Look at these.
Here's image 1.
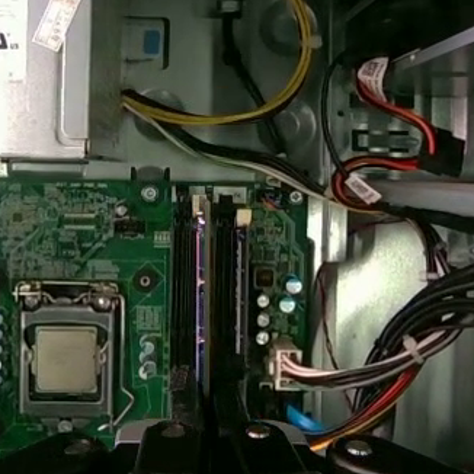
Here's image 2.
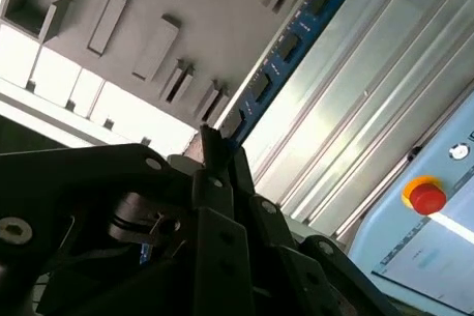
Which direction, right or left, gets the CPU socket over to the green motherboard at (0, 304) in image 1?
left
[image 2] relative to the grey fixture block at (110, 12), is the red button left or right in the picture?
right
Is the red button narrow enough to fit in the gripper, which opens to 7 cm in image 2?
yes
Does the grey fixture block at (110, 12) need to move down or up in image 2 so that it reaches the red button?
down
